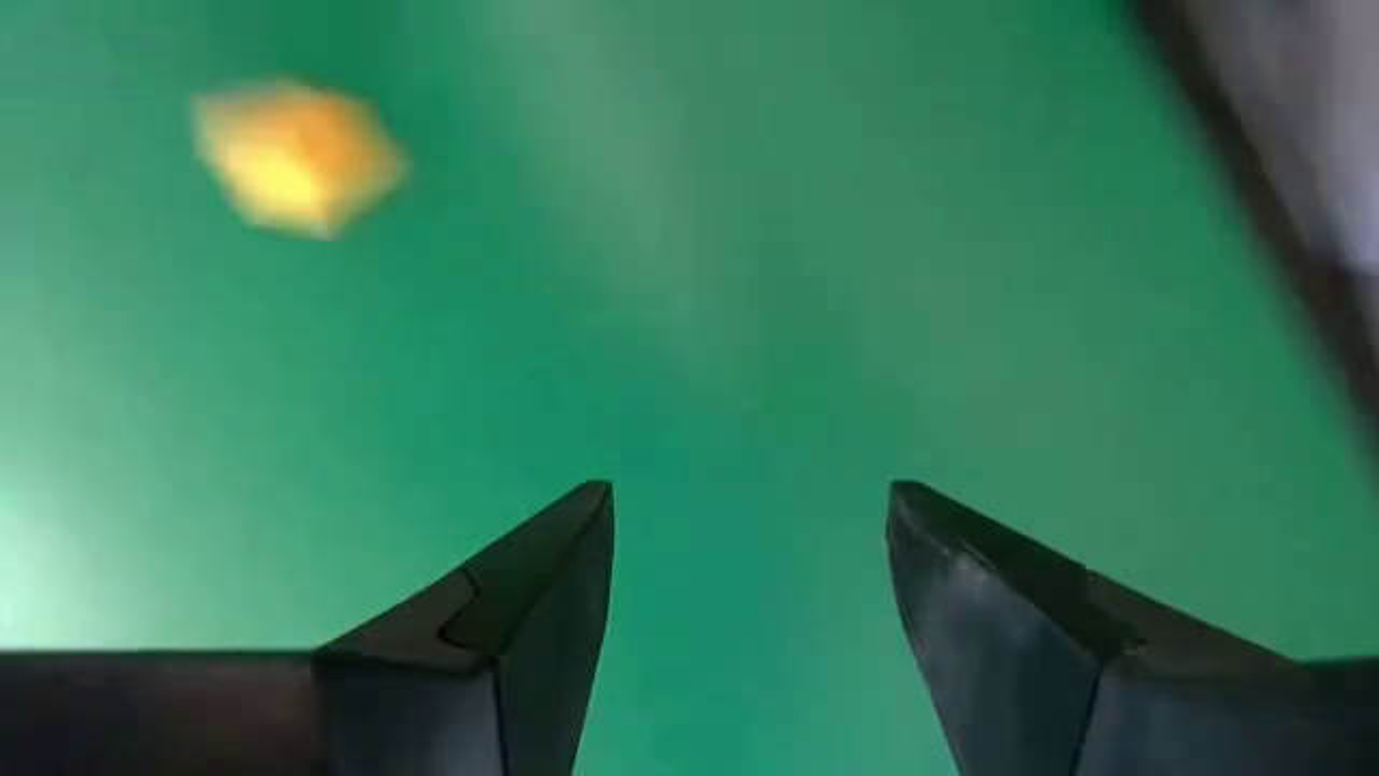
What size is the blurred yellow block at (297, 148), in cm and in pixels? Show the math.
Real size ≈ 5.6 cm
Opposite edges: (253, 85), (349, 223)
Size in the image = √((349 − 253)² + (223 − 85)²) = 168 px
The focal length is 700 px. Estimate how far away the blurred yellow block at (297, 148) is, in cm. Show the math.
Depth = focal length × real size / size in the image = 700 × 5.6 / 168 = 23.3 cm
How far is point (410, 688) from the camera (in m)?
0.044
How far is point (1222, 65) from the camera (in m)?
0.201
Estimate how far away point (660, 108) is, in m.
0.217
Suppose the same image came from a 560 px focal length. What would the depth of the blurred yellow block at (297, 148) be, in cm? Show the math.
Depth = focal length × real size / size in the image = 560 × 5.6 / 168 = 18.7 cm
